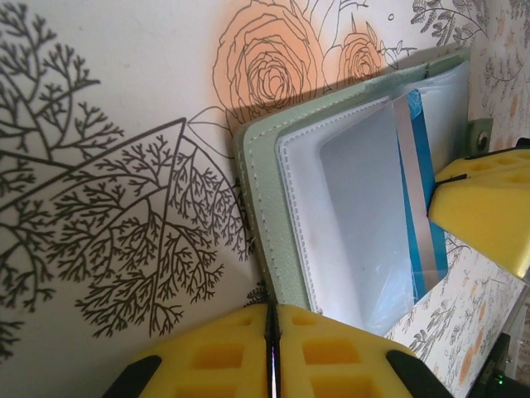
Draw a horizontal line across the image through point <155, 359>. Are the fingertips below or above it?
The fingertips appear above point <155, 359> in the image.

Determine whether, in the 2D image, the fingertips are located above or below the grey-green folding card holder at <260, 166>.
The fingertips appear below the grey-green folding card holder at <260, 166> in the 2D image.

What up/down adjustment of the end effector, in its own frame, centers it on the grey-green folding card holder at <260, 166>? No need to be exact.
It's 0.04 m up.

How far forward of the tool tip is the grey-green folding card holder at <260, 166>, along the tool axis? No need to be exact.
Something like 0.01 m.

